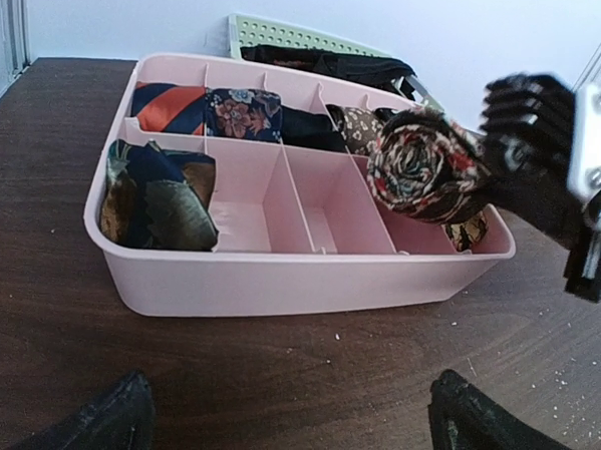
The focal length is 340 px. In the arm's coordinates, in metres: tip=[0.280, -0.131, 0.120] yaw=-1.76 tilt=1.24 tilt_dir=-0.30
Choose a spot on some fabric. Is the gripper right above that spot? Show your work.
Fabric: at (154, 208)
Where the gripper would land: (234, 440)
Offset right in the image ≈ -0.065 m
Offset up in the image ≈ 0.088 m
Image right, in the arm's axes = (cos(yaw), sin(yaw)) = (cos(-1.76), sin(-1.76)) = (-0.188, -0.982)
Image up, in the arm's axes = (-sin(yaw), cos(yaw)) = (0.982, -0.188)
Move = offset right × image right + offset up × image up = -0.065 × (-0.188, -0.982) + 0.088 × (0.982, -0.188) = (0.099, 0.047) m
Target = tip + move = (0.280, -0.131) + (0.099, 0.047) = (0.379, -0.084) m
Distance to move = √(0.099² + 0.047²) = 0.110 m
Lined up (within 0.02 m)? 0.110 ≥ 0.02, so no
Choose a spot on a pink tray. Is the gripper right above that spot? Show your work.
Pink tray: at (307, 245)
Where the gripper would land: (234, 440)
Offset right in the image ≈ 0.023 m
Offset up in the image ≈ 0.103 m
Image right, in the arm's axes = (cos(yaw), sin(yaw)) = (cos(-1.76), sin(-1.76)) = (-0.188, -0.982)
Image up, in the arm's axes = (-sin(yaw), cos(yaw)) = (0.982, -0.188)
Move = offset right × image right + offset up × image up = 0.023 × (-0.188, -0.982) + 0.103 × (0.982, -0.188) = (0.097, -0.042) m
Target = tip + move = (0.280, -0.131) + (0.097, -0.042) = (0.377, -0.173) m
Distance to move = √(0.097² + (-0.042)²) = 0.106 m
Lined up (within 0.02 m)? 0.106 ≥ 0.02, so no
